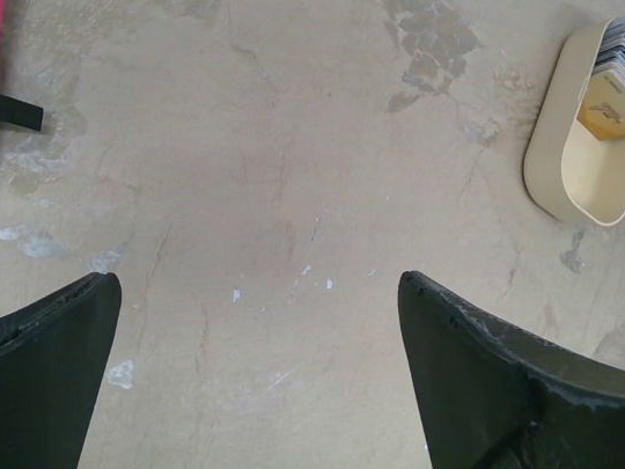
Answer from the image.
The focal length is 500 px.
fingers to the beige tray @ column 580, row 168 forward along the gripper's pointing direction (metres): 0.263
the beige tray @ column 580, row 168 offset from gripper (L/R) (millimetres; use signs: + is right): +296
